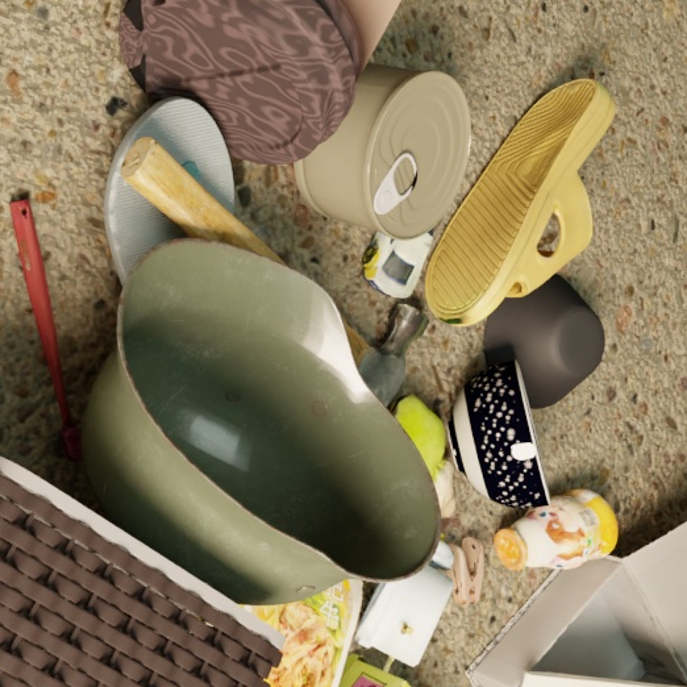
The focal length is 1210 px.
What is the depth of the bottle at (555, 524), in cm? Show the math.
Edge pixels: (497, 558), (614, 512)
True size ≈ 10.9 cm
Size in the image = √((614 − 497)² + (558 − 512)²) = 126 px
Distance = focal length × true size / size in the image = 1210 × 10.9 / 126 = 104.7 cm
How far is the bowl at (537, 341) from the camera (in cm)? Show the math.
Edge pixels: (488, 365), (575, 289)
True size ≈ 10.0 cm
Size in the image = √((575 − 488)² + (365 − 289)²) = 116 px
Distance = focal length × true size / size in the image = 1210 × 10.0 / 116 = 104.3 cm
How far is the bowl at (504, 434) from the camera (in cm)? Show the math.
Edge pixels: (488, 366), (519, 509)
True size ≈ 12.0 cm
Size in the image = √((519 − 488)² + (509 − 366)²) = 146 px
Distance = focal length × true size / size in the image = 1210 × 12.0 / 146 = 99.5 cm
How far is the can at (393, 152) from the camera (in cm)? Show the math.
Edge pixels: (294, 164), (467, 164)
True size ≈ 13.2 cm
Size in the image = 467 − 294 = 173 px
Distance = focal length × true size / size in the image = 1210 × 13.2 / 173 = 92.3 cm
